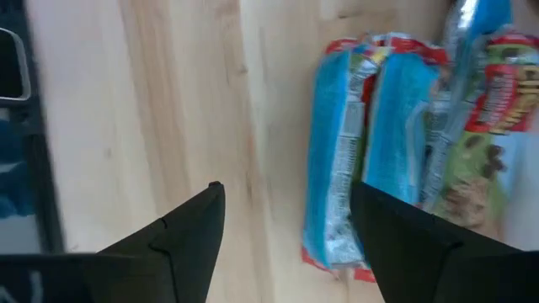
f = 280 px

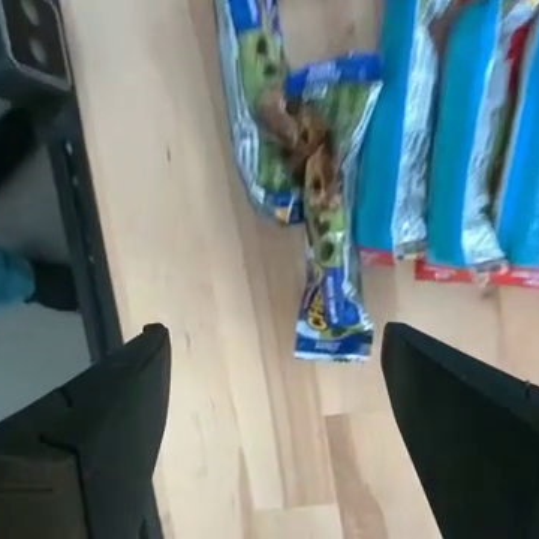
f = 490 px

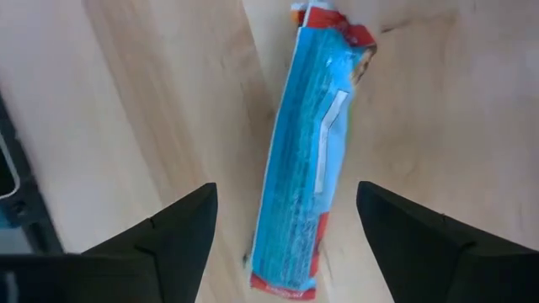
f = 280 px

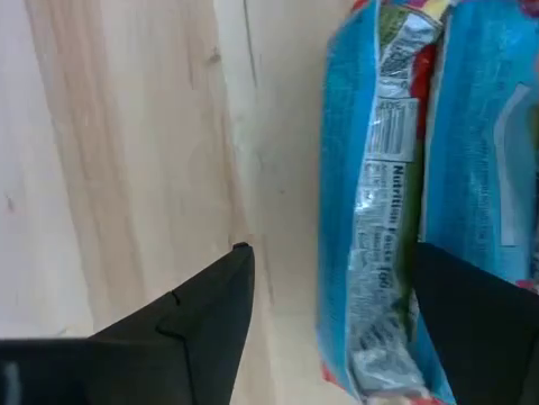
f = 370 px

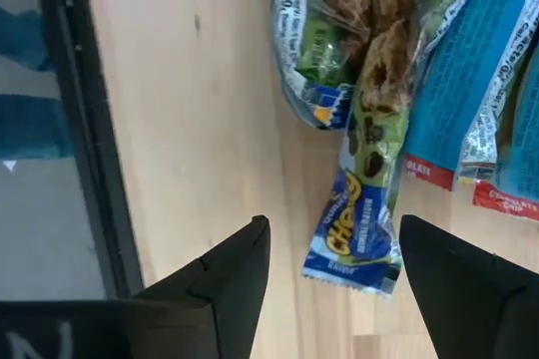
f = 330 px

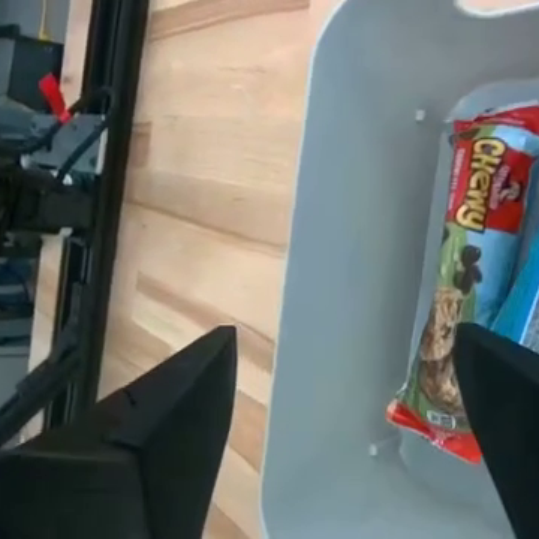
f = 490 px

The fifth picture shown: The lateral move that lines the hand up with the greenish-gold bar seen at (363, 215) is 7 mm right.
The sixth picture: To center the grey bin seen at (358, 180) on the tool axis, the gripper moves 7 mm right and 21 mm up.
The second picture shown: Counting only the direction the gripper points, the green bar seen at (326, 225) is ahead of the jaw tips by 98 mm.
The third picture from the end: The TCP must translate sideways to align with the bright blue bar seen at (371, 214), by 7 mm right.
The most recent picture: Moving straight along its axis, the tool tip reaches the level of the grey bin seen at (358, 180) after 86 mm.
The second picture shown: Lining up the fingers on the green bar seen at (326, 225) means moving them 24 mm right and 1 mm up.
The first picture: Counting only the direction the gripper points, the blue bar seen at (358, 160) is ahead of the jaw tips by 37 mm.
